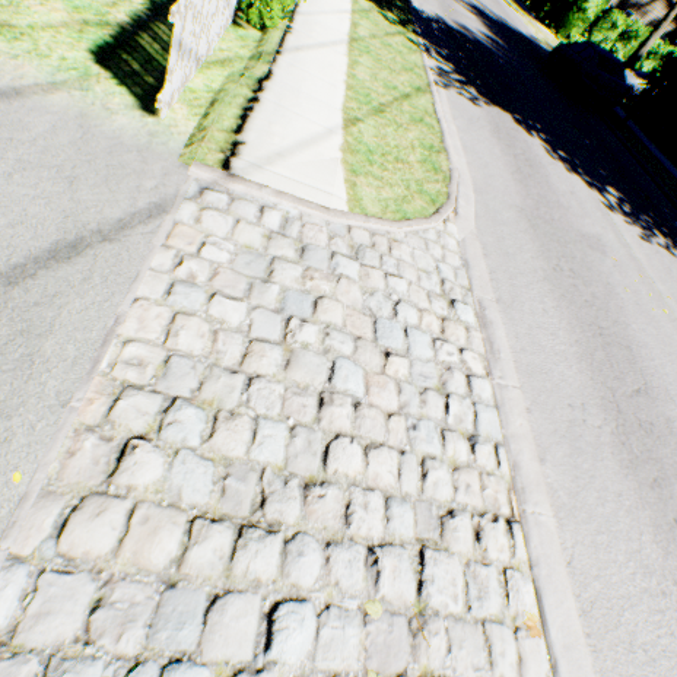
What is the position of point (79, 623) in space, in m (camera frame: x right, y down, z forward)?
(-1.19, 1.32, 2.15)

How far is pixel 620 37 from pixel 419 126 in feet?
168

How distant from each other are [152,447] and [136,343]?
794mm

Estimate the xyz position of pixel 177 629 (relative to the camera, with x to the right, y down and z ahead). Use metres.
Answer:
(-0.78, 1.42, 2.27)

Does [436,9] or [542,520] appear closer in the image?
[542,520]

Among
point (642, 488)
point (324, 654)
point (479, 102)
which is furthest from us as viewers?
point (479, 102)

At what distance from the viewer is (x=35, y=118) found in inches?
169

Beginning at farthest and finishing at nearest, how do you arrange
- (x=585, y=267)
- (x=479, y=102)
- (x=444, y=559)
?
(x=479, y=102)
(x=585, y=267)
(x=444, y=559)

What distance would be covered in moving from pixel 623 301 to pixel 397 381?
5.44 metres

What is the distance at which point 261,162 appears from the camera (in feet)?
17.3

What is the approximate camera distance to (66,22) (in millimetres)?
5591

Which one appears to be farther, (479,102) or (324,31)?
(479,102)

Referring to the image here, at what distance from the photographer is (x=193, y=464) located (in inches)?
112

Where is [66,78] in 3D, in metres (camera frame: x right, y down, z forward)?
(-2.74, -2.62, 4.90)

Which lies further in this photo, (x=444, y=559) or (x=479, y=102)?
(x=479, y=102)

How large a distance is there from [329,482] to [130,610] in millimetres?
1307

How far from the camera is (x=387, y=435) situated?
11.7 ft

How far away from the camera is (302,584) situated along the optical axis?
261cm

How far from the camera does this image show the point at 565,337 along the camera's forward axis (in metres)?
5.82

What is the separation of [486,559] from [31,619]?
269 cm

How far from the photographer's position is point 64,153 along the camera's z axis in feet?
13.7

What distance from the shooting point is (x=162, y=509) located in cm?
261

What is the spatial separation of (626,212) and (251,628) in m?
12.3
